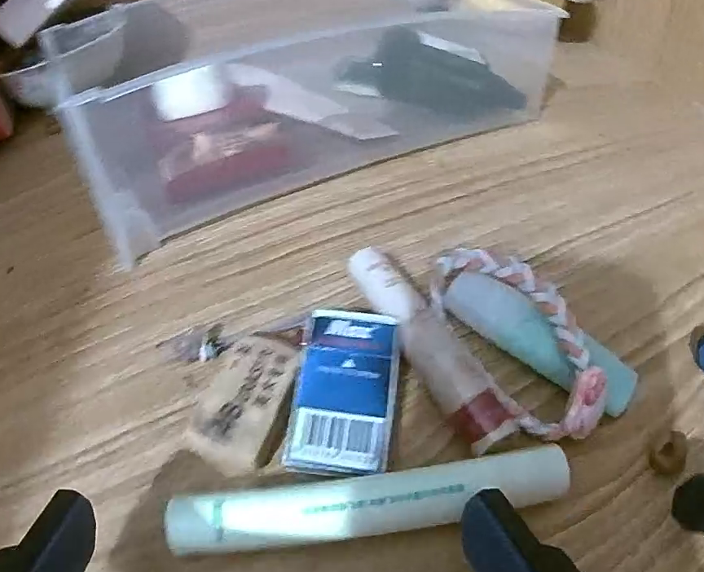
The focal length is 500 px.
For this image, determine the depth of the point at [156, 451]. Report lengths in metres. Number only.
0.137
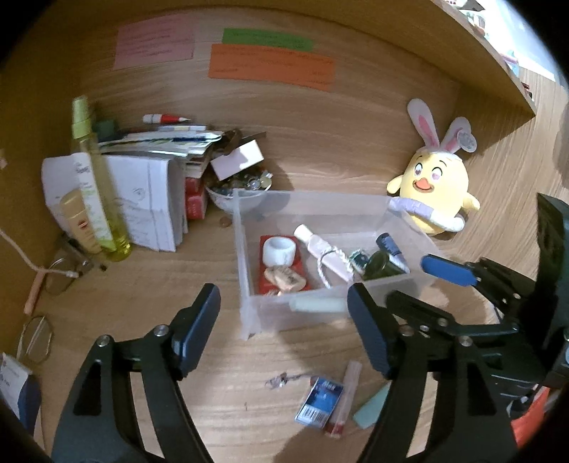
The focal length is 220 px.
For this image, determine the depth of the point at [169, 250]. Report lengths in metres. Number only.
0.268
